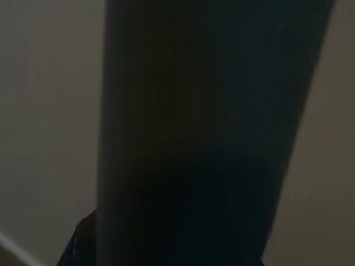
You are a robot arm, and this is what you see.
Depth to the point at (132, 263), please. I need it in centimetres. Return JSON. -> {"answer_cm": 5.9}
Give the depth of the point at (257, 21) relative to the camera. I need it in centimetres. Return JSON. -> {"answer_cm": 5.7}
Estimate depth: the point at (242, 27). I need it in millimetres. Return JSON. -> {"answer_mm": 57}
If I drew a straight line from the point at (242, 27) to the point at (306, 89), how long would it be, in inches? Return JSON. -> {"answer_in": 0.6}
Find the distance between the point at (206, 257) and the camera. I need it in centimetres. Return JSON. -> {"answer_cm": 5.8}
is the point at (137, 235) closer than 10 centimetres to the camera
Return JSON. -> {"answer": true}
